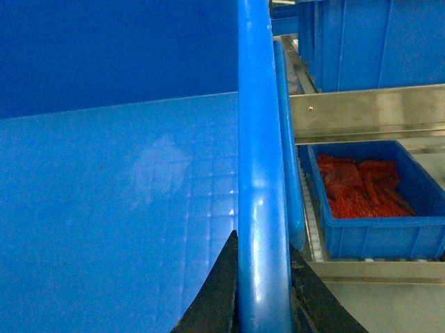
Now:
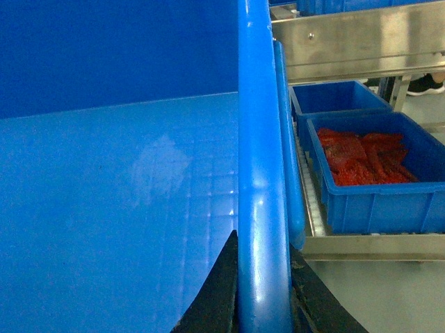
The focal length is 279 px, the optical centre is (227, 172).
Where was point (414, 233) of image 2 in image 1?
[404, 260]
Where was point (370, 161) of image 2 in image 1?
[366, 188]
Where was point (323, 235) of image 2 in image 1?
[322, 260]
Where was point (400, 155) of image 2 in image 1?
[393, 182]
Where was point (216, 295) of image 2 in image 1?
on the gripper
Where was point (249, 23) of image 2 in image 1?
moved
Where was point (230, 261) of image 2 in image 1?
on the gripper
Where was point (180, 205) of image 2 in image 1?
moved
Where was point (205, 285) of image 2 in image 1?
on the gripper
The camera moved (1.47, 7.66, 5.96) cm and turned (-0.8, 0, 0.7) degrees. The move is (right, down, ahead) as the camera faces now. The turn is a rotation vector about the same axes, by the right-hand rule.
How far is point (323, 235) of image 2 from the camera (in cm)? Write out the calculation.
Match in image 1: (322, 260)
Lens distortion: small
With the camera's turn undone = (322, 260) rotated by (0.8, 0, -0.7) degrees = (323, 255)
Disparity in y = 255 - 235 = 20 px
Pixels from centre = 255 - 172 = 83 px
Depth = (focal length · move down - pixels from centre · move ahead) / disparity = (279 · 7.66 - 83 · 5.96) / 20 = (2137.14 - 494.68) / 20 = 1642.46 / 20 = 82.1 cm
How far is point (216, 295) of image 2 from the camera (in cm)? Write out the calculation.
Match in image 1: it moves with the camera, so can't triangulate
Depth by eye ≈ 6.9 cm
